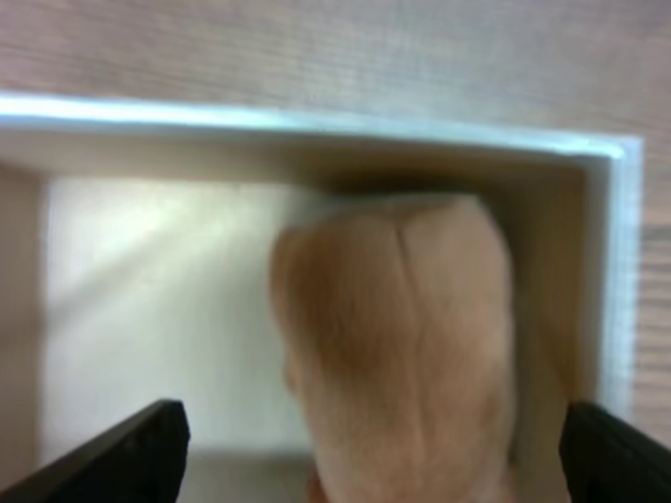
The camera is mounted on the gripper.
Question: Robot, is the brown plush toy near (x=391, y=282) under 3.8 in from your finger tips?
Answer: Yes.

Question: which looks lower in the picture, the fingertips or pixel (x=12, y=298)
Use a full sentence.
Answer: In the picture, the fingertips appear lower than pixel (x=12, y=298).

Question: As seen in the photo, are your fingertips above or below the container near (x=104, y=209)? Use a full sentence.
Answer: In the photo, the fingertips are below the container near (x=104, y=209).

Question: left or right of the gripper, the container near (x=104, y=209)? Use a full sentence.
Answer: Aligning the TCP with the container near (x=104, y=209) requires a shift to the left.

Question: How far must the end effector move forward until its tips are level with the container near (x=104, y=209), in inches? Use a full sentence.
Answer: Along where the gripper points, the separation between its tips and the container near (x=104, y=209) is 4.5 in.

